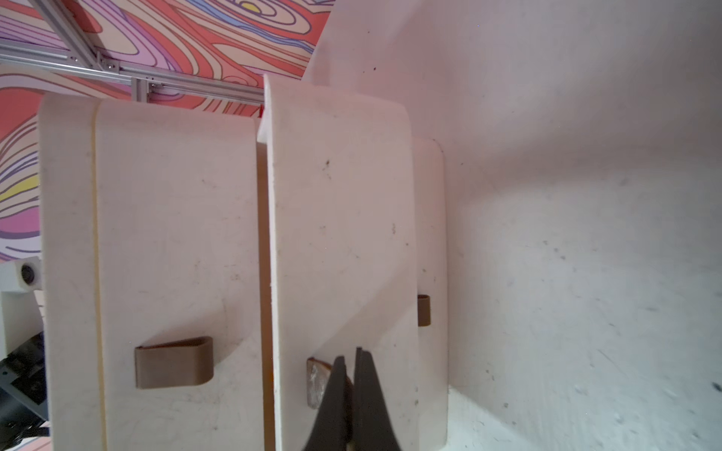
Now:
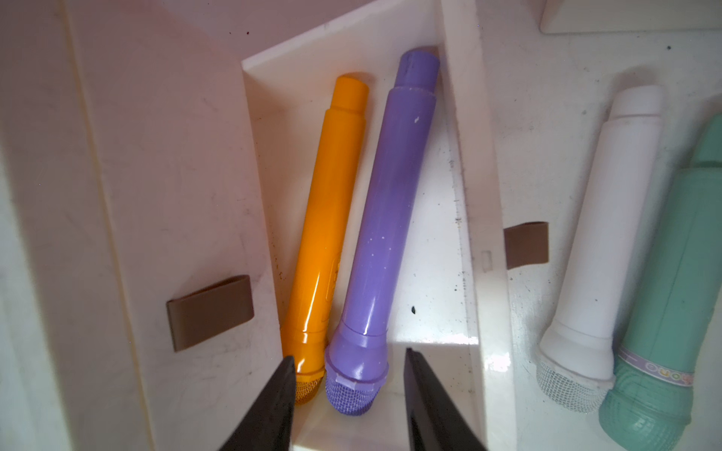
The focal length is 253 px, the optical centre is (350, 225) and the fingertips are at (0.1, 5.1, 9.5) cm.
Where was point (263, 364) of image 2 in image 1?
[234, 425]
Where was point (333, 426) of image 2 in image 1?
out of view
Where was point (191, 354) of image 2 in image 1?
[152, 394]
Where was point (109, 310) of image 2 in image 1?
[87, 345]
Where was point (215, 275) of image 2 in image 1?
[188, 333]
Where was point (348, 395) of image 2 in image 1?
out of view
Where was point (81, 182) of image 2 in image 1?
[84, 259]
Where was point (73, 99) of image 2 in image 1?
[88, 205]
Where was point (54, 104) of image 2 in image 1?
[75, 211]
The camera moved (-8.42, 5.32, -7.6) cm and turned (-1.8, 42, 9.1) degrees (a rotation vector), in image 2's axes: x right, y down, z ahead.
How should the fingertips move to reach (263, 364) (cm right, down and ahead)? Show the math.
Match in image 1: (234, 425)
Lens distortion: small
Without the rotation = (234, 425) rotated by (1.8, -42, -9.1) degrees = (-100, 665)
Parallax in x = -100 - 263 = -363 px
Pixels from centre = -100 - 350 = -450 px
Depth = (focal length * move right - pixels from centre * move ahead) / parallax = (253 * (-8.42) - (-450) * (-7.6)) / (-363) = (-2130.26 - 3420) / (-363) = -5550.26 / (-363) = 15.3 cm
Right of the camera: about -5.2 cm
Down from the camera: about 7.8 cm
Offset = (right, down, depth) - fingertips = (-5.2, 7.8, 15.3) - (0.1, 5.1, 9.5) = (-5.3, 2.7, 5.8) cm
Between the fingers? no
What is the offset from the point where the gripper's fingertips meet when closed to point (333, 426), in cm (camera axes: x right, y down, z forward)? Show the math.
Match in image 1: out of view, so can't triangulate
Depth by eye: about 18.1 cm
Right of the camera: about -1.2 cm
Down from the camera: about 13.4 cm
Offset = (right, down, depth) - fingertips = (-1.2, 13.4, 18.1) - (0.1, 5.1, 9.5) = (-1.3, 8.3, 8.6) cm
Between the fingers? no
